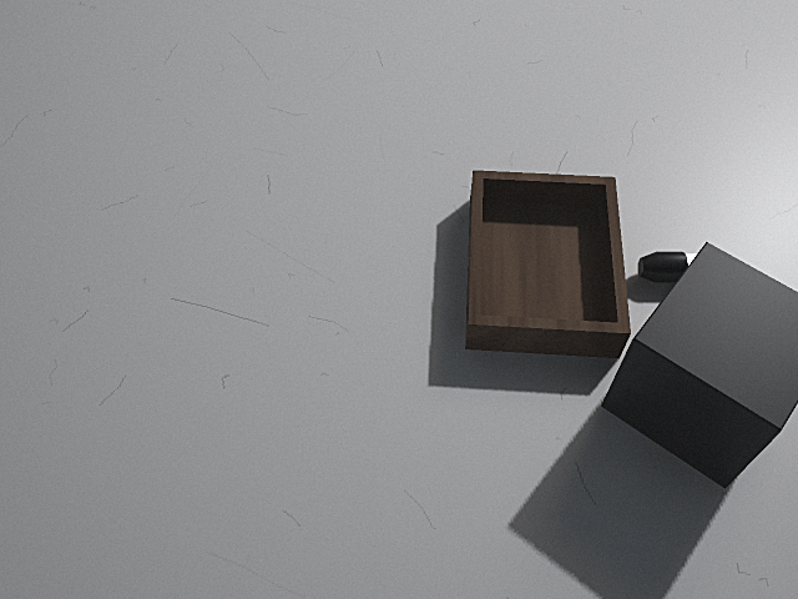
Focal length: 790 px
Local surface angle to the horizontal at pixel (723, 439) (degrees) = 90
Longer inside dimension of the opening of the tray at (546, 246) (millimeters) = 68
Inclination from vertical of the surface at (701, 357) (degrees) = 90
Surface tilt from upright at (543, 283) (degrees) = 90
